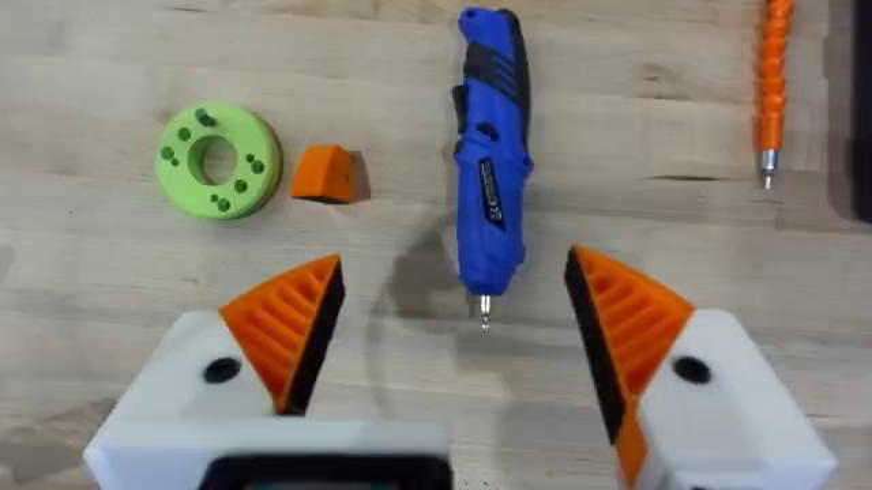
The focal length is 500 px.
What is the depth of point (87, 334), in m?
0.40
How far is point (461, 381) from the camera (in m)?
0.39
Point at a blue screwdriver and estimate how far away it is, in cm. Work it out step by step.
Pixel: (492, 95)
Endpoints: (460, 167), (532, 166)
Size in pixels = √((532 − 460)² + (167 − 166)²) = 72 px
Real size ≈ 5.3 cm
Distance from the camera = focal length × real size ÷ size in pixels = 500 × 5.3 ÷ 72 = 36.8 cm
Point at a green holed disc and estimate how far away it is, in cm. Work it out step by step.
Pixel: (207, 121)
Endpoints: (156, 160), (278, 160)
Size in pixels = 278 − 156 = 122 px
Real size ≈ 9.1 cm
Distance from the camera = focal length × real size ÷ size in pixels = 500 × 9.1 ÷ 122 = 37.3 cm
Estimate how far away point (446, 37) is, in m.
0.38
